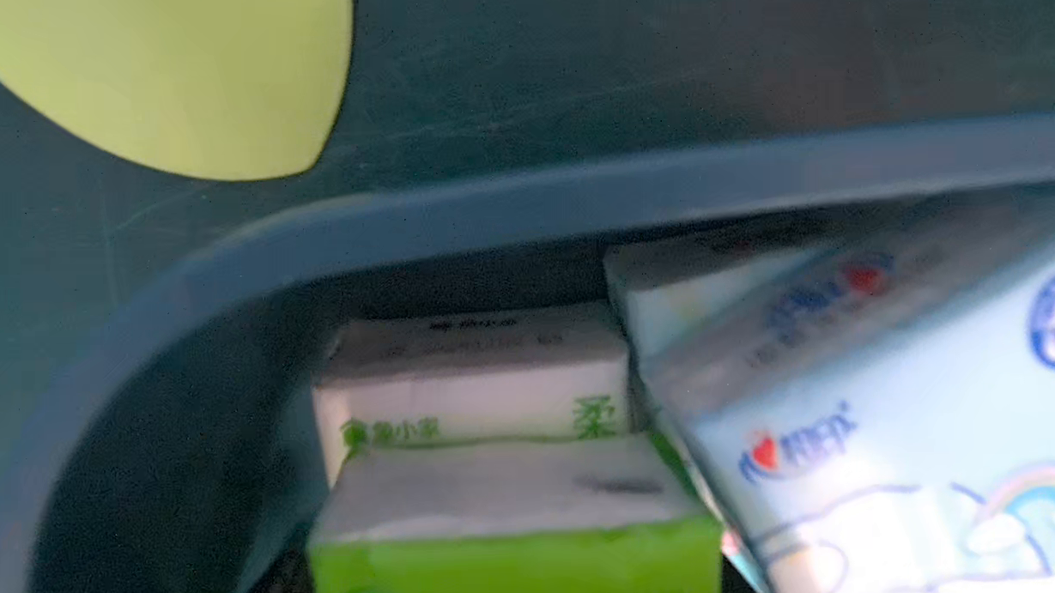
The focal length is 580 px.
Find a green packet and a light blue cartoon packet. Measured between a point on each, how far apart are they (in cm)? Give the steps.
Green packet: at (518, 569), depth ≈ 7.3 cm
Light blue cartoon packet: at (913, 405), depth ≈ 6.8 cm
Offset across the image ≈ 5.1 cm
Depth offset = 7.3 − 6.8 = 0.5 cm
Straight-line distance = √(offset across the image² + depth offset²) = √(5.1² + 0.5²) = 5.1 cm
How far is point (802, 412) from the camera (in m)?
0.070
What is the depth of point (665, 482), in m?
0.082
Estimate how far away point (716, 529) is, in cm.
7.4
